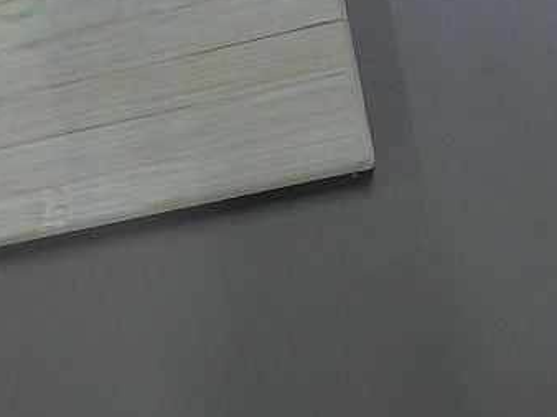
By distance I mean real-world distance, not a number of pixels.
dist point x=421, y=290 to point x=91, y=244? Best guess: 6.1 in.
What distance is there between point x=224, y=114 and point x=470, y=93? Roughly 4.2 in.
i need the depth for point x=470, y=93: It's 12.7 in away.
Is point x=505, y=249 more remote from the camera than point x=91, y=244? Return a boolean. false
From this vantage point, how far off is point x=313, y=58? Depth: 12.8 in.
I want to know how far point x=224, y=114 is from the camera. About 13.2 in from the camera.
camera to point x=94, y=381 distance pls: Maybe 14.5 in.
